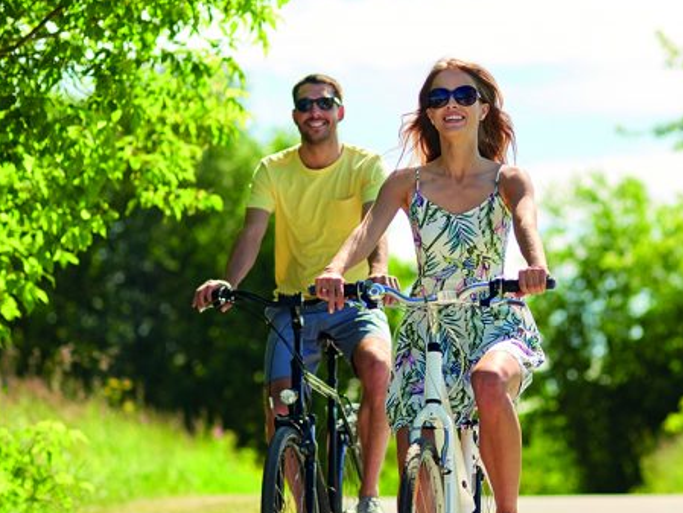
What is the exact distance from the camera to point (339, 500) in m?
8.23

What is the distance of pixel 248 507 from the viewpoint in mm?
15307

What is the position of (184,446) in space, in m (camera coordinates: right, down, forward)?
(-1.90, 2.31, 21.22)

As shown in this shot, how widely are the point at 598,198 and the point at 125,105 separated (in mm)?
44812

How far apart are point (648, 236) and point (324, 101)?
44.5m

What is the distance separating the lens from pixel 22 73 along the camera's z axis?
848 centimetres

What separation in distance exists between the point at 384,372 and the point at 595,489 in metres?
41.3

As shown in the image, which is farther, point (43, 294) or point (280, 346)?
point (43, 294)

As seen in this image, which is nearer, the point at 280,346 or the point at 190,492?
the point at 280,346

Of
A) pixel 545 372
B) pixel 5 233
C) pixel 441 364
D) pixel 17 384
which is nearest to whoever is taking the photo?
pixel 441 364

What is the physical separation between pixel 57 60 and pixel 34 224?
146 cm

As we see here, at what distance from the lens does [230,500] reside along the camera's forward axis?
1669 centimetres

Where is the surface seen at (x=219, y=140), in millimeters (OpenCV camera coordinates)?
(-710, -676, 10232)

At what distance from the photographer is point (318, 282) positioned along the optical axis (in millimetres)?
6353

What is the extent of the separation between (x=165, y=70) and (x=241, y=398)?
26.4 metres

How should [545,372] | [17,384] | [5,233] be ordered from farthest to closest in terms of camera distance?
1. [545,372]
2. [17,384]
3. [5,233]

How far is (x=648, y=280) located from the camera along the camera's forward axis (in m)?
50.1

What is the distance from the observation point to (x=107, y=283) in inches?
1494

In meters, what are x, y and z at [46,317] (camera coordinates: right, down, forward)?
(-6.50, 1.35, 38.84)

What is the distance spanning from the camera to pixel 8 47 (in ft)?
27.9

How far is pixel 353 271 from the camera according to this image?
8.41m

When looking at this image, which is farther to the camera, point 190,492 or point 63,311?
point 63,311

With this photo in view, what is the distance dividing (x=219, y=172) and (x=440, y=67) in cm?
2927
